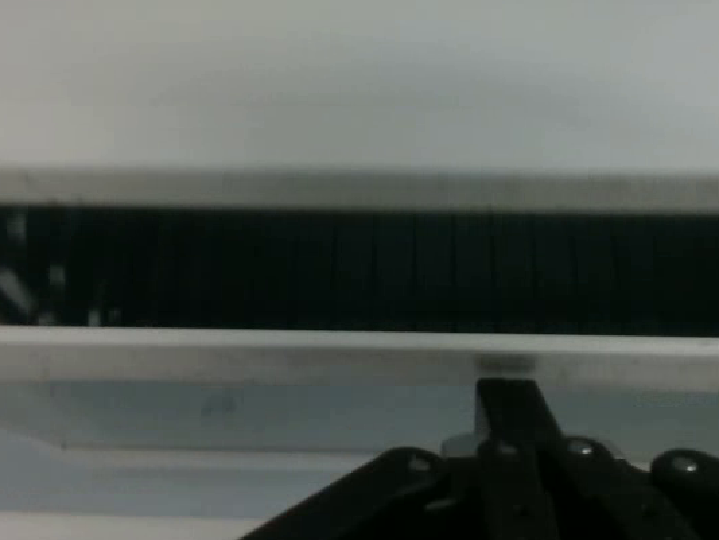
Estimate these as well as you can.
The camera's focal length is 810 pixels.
<question>what's the real distance pixel (x=304, y=244) to pixel (x=691, y=481)
In m, please. Digits only.</question>
<answer>0.362</answer>
<question>What's the depth to pixel (x=72, y=492)? In m, please. Digits only.</question>
<answer>0.460</answer>
<question>Does pixel (x=691, y=481) appear closer to the camera than pixel (x=135, y=502) in this picture?</question>
<answer>yep</answer>
<question>Is pixel (x=660, y=307) at less than 0.3m from the camera?</question>
<answer>nope</answer>
